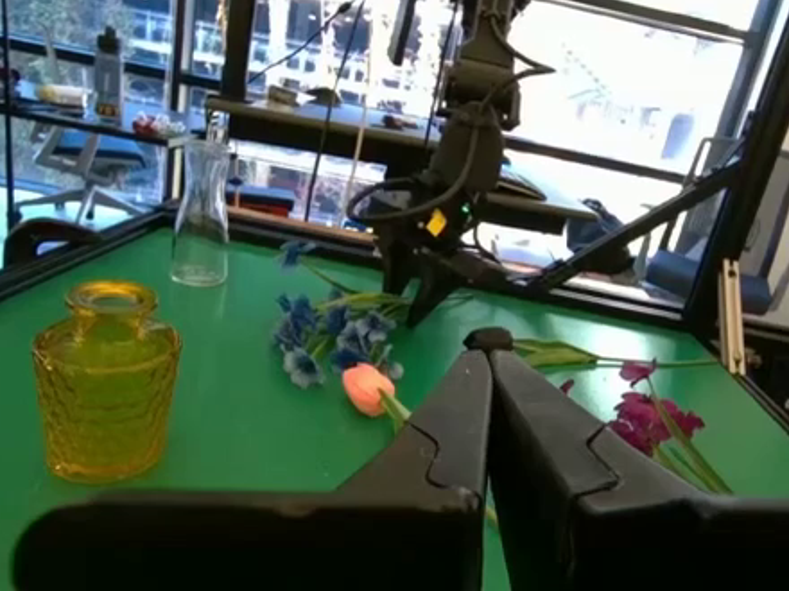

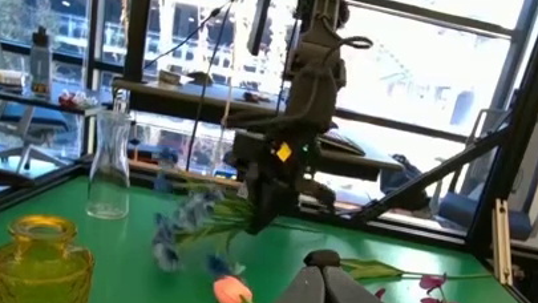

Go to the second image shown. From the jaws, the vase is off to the left as seen in the photo.
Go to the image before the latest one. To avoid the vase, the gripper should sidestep right.
